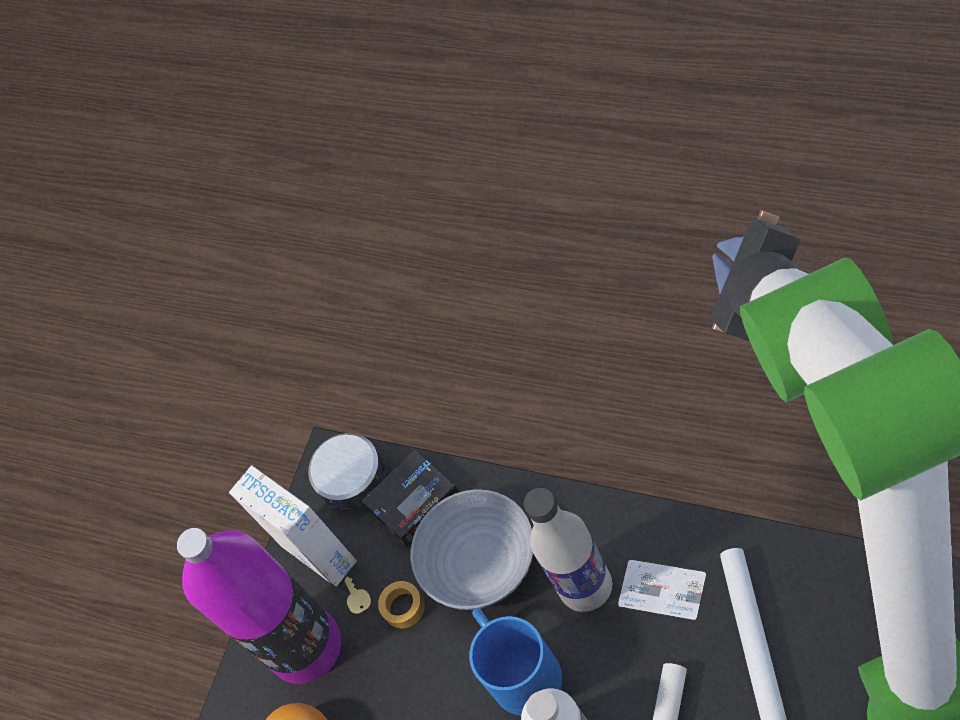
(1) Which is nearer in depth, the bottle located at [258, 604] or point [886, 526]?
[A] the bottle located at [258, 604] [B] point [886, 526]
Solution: [B] point [886, 526]
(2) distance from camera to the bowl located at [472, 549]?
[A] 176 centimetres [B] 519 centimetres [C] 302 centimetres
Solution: [A] 176 centimetres
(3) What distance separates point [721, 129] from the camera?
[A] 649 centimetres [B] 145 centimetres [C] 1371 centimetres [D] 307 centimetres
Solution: [D] 307 centimetres
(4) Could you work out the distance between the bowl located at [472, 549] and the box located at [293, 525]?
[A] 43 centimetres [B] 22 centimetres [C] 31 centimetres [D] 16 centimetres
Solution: [B] 22 centimetres
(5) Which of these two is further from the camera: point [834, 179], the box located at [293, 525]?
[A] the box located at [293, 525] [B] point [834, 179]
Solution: [B] point [834, 179]
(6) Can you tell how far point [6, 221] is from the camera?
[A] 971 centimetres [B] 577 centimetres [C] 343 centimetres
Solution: [C] 343 centimetres
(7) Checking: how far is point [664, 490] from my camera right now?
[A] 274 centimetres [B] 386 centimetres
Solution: [A] 274 centimetres
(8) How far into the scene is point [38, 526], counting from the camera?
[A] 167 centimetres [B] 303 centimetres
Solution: [B] 303 centimetres
